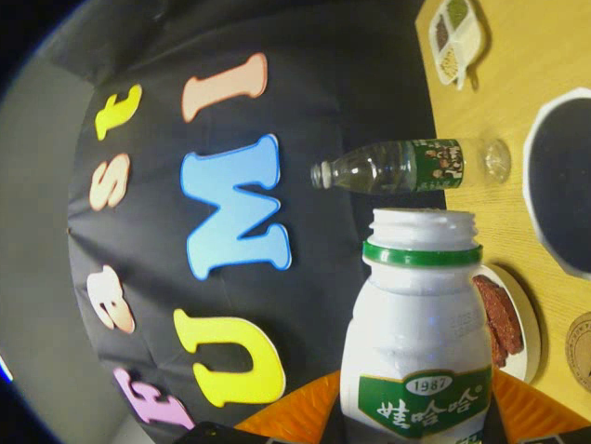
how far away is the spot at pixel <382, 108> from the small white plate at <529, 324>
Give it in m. 0.595m
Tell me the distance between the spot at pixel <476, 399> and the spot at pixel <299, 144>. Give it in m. 0.670m
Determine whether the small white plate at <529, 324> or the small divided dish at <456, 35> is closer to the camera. the small white plate
